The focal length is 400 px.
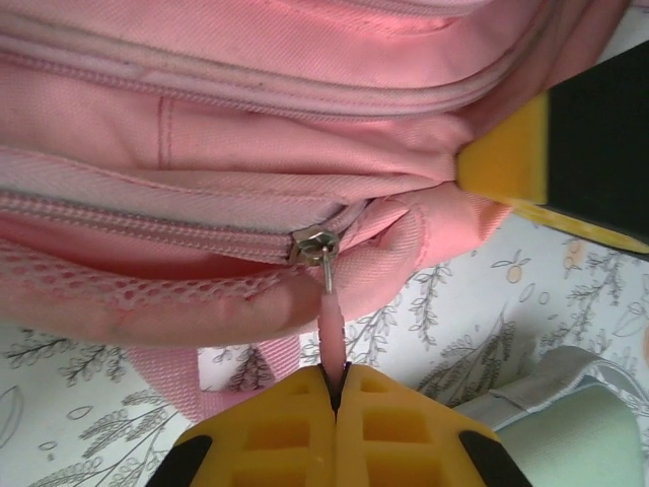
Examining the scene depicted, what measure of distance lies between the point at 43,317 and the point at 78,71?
0.194 ft

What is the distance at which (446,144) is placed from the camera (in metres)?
0.130

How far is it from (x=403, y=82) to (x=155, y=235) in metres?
0.081

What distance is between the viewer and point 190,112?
101 millimetres

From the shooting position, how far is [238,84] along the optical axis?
0.099 m

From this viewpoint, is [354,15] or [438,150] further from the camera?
[438,150]

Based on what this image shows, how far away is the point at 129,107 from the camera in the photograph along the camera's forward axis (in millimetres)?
97

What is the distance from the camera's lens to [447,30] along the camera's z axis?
0.119 m

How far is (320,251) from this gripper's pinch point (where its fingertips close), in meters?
0.036

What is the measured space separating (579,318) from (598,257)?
1.31 inches

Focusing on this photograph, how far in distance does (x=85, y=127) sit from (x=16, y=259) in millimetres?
35

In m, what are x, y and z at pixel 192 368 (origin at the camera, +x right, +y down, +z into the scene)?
(-0.047, 0.043, 0.135)

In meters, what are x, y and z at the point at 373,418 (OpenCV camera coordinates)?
(0.008, 0.031, 0.070)

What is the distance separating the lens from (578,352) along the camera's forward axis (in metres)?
0.173

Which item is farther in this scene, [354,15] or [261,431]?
[354,15]

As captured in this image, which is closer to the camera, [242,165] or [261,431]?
[261,431]

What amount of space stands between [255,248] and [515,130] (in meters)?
0.088

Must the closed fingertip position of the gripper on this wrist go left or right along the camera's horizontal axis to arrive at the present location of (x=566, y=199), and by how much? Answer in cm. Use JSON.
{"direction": "right", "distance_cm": 6.5}

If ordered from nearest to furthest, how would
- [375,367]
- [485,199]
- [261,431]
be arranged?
[261,431] < [485,199] < [375,367]

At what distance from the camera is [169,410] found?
138mm

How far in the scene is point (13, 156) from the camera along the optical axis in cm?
8.7

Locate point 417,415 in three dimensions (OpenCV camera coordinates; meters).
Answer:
(0.016, 0.030, 0.069)

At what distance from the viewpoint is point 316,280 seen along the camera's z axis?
0.372ft

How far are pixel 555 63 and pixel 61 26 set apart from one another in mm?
150

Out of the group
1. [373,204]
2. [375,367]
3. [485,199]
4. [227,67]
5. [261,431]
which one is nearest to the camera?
[261,431]

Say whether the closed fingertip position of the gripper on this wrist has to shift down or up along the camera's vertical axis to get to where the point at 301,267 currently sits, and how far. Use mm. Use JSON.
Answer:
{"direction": "up", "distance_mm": 28}

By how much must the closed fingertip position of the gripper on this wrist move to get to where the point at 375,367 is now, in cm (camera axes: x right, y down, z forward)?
(1.8, 1.7, 6.9)
